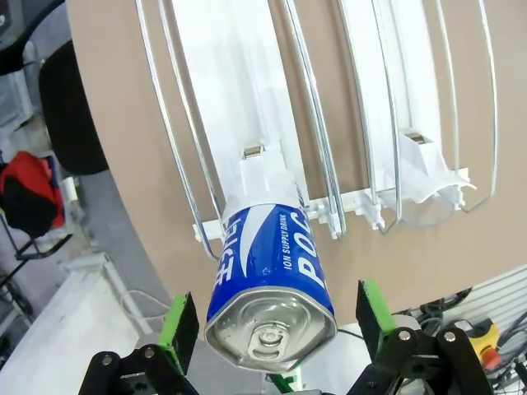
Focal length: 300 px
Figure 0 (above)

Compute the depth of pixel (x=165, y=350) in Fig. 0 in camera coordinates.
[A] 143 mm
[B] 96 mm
[B]
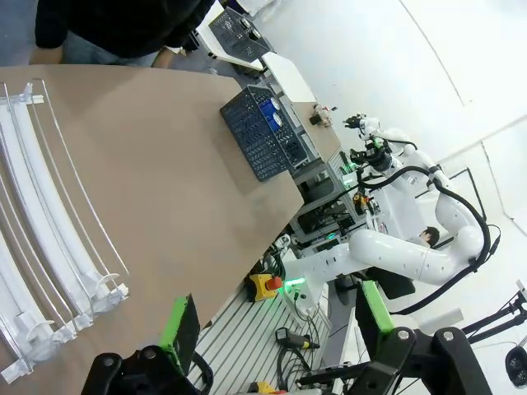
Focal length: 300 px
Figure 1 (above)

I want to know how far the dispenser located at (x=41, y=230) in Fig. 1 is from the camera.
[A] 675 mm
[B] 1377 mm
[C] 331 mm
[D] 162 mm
[C]
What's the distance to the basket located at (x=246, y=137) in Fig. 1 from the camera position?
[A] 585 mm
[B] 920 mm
[B]
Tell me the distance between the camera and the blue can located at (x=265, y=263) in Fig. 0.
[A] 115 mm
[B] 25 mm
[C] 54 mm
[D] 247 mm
[A]
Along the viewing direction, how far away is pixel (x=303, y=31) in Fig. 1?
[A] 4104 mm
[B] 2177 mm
[A]
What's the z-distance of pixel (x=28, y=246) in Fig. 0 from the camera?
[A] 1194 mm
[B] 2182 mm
[A]
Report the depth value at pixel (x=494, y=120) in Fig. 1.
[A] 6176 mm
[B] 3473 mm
[B]
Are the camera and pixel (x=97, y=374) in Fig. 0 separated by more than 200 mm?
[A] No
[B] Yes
[A]
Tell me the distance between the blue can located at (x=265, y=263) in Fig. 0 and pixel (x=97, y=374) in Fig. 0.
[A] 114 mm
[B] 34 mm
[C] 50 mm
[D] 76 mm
[D]
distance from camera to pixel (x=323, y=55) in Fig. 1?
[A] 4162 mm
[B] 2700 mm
[A]
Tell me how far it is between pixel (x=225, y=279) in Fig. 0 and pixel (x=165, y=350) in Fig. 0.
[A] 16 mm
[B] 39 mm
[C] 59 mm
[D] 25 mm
[B]
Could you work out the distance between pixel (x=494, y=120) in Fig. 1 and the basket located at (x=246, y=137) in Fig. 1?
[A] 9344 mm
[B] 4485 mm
[B]
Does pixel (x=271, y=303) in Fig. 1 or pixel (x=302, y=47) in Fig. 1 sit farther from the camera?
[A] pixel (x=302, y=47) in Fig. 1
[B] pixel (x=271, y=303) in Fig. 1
[A]
